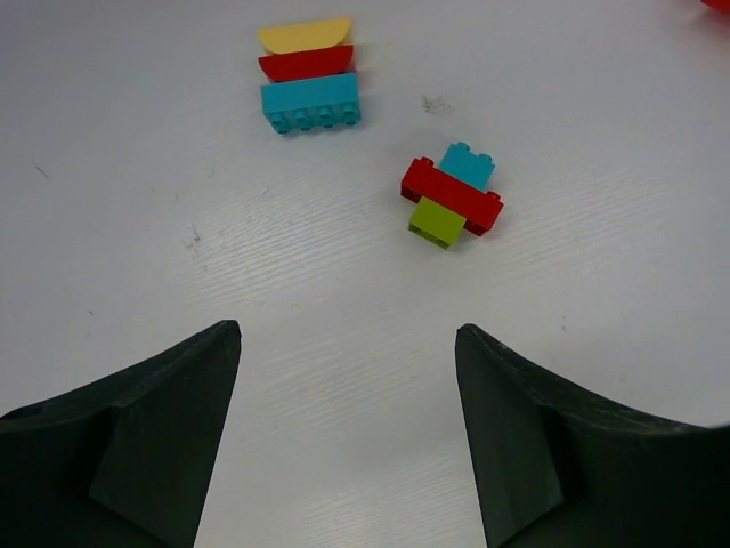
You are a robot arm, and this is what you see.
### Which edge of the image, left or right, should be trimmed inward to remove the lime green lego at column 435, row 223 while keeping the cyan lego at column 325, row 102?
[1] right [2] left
1

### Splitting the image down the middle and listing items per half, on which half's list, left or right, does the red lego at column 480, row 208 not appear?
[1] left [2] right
1

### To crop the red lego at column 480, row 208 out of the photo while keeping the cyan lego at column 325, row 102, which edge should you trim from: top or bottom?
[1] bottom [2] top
1

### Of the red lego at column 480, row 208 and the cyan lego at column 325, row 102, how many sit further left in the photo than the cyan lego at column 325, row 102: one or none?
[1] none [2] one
1

